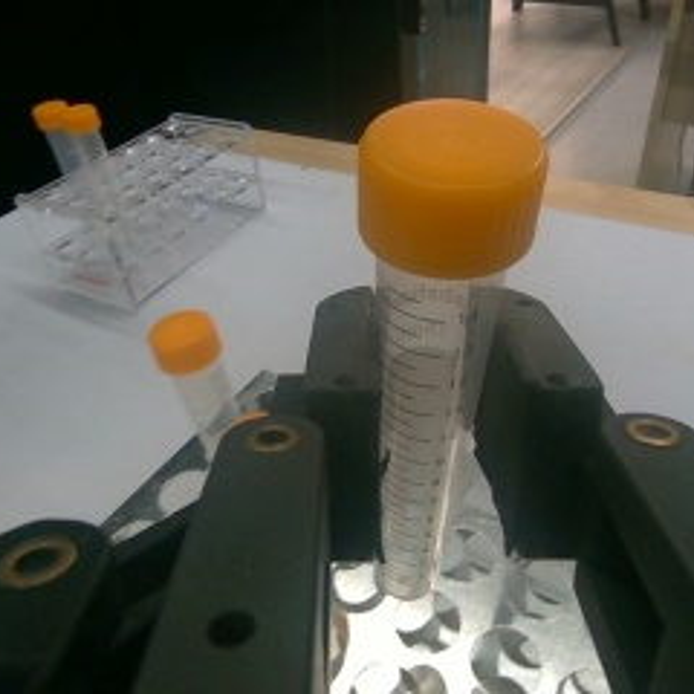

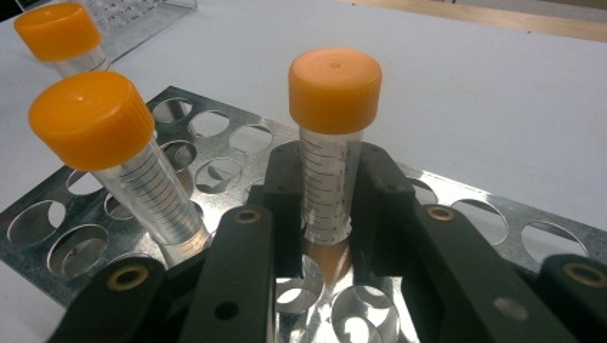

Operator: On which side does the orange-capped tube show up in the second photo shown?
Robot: Left.
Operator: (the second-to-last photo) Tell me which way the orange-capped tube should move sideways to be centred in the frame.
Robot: Left.
